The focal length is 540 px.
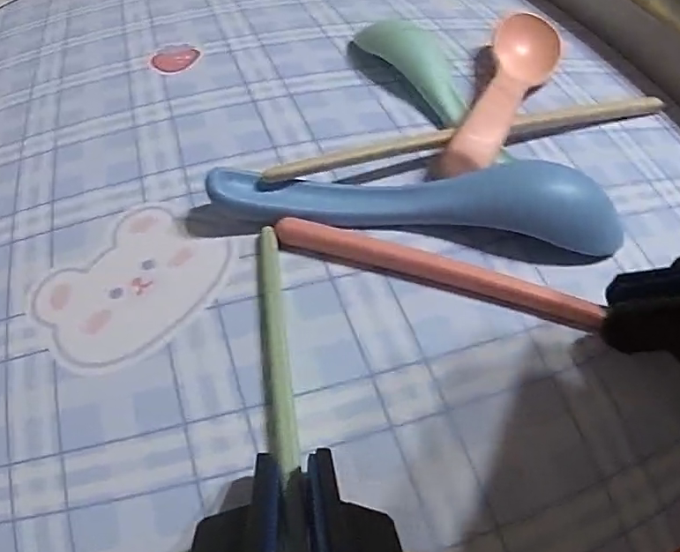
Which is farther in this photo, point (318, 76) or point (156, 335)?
point (318, 76)

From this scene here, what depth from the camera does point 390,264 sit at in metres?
0.17

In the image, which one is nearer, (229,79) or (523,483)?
(523,483)

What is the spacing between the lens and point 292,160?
199 mm

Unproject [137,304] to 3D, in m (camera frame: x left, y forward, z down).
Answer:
(0.061, 0.155, 0.008)

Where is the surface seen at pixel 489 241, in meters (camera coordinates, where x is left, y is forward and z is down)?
(-0.051, 0.180, -0.012)

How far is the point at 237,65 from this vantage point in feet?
0.80

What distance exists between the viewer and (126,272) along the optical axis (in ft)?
0.53

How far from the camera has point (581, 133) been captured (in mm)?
229

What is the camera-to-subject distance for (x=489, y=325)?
0.16m

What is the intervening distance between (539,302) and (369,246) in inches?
2.20

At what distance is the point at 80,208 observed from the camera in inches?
7.07

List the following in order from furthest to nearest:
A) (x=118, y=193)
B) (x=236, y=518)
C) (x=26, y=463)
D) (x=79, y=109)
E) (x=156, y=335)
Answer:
1. (x=79, y=109)
2. (x=118, y=193)
3. (x=156, y=335)
4. (x=26, y=463)
5. (x=236, y=518)

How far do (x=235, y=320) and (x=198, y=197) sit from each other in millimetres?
54

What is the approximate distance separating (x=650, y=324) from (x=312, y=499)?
0.11m

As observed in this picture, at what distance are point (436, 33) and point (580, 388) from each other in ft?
0.70

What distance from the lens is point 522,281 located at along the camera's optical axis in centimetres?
16.4

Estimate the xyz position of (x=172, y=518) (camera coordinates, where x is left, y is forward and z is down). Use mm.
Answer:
(40, 117, 58)

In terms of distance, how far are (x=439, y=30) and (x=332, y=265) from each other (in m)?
0.19

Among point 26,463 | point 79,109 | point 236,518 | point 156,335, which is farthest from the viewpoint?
point 79,109

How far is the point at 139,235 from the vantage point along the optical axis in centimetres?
17.2

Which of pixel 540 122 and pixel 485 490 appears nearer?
pixel 485 490
